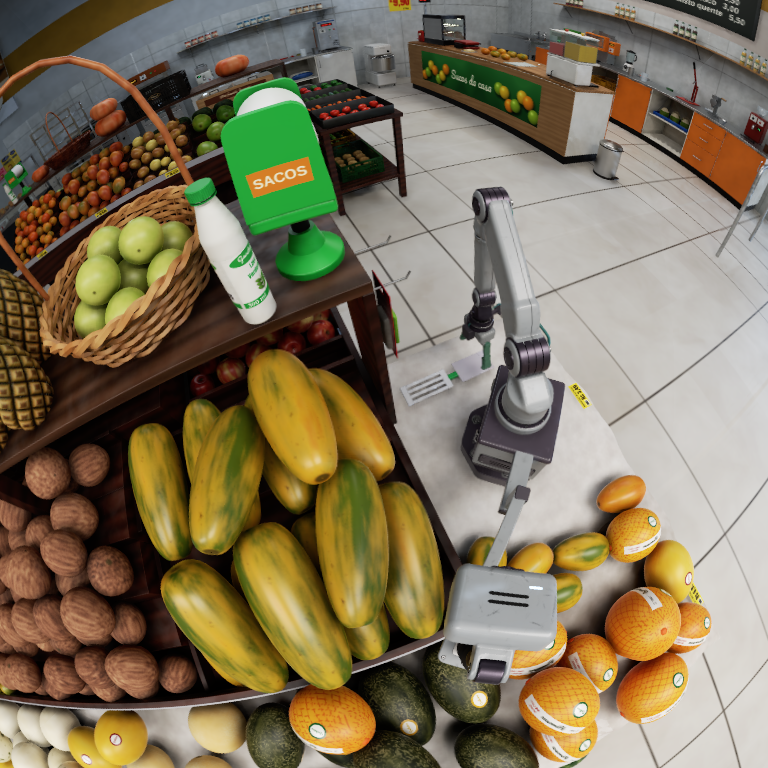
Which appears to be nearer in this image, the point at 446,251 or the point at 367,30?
the point at 446,251

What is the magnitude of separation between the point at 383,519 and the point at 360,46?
7.27 metres

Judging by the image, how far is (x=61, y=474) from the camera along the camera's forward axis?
570 millimetres

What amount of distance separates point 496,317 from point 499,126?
320.6cm

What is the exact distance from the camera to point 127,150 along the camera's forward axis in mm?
1939

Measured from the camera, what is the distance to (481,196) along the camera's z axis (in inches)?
23.79

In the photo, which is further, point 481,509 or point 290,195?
point 481,509

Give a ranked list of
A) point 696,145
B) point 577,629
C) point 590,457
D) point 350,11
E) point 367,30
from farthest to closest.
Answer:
point 367,30
point 350,11
point 696,145
point 590,457
point 577,629

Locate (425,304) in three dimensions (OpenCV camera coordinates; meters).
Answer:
(0.246, -0.471, 2.148)

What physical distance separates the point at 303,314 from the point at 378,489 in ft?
1.03

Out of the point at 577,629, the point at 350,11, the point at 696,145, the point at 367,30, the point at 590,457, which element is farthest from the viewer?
the point at 367,30

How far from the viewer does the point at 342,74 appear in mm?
4440

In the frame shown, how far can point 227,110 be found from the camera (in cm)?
201.6

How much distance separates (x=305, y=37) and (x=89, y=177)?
4870 millimetres

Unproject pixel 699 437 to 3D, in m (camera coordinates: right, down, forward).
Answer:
(1.751, 0.297, 1.513)

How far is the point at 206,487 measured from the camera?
515 mm

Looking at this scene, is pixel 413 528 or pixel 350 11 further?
pixel 350 11

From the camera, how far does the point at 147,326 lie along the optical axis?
1.437 feet

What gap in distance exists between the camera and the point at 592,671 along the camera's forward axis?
51.6cm

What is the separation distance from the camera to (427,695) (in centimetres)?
58.2

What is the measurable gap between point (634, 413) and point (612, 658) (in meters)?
1.46

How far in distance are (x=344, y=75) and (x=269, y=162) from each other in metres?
6.30

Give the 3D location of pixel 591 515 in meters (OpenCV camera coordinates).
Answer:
(0.538, 0.341, 0.814)
